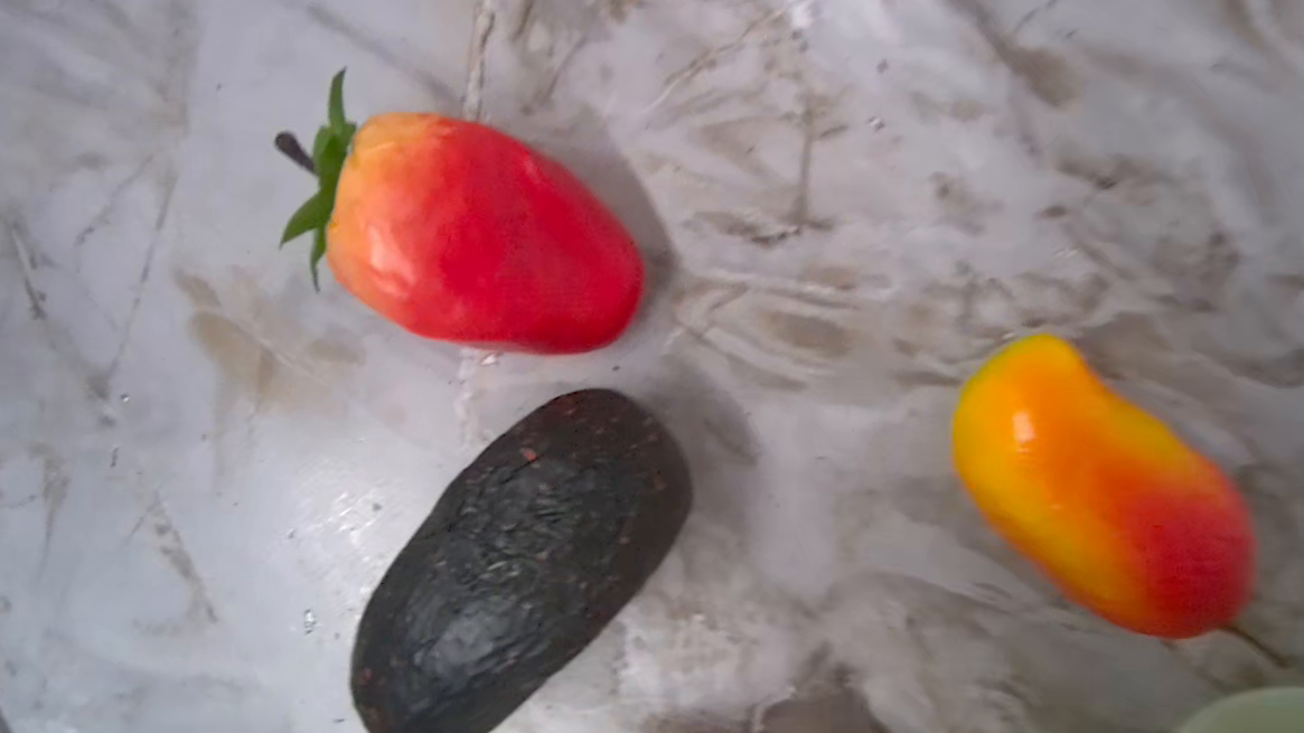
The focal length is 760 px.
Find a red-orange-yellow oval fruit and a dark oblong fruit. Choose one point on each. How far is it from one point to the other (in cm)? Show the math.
Red-orange-yellow oval fruit: at (1093, 488), depth ≈ 16.9 cm
Dark oblong fruit: at (541, 539), depth ≈ 15.9 cm
Gap across the image ≈ 12.1 cm
Depth gap = 16.9 - 15.9 = 1.0 cm
Total distance = √(gap across the image² + depth gap²) = √(12.1² + 1.0²) = 12.1 cm
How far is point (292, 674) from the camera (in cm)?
20.2
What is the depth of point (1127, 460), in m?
0.169
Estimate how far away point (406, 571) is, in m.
0.163
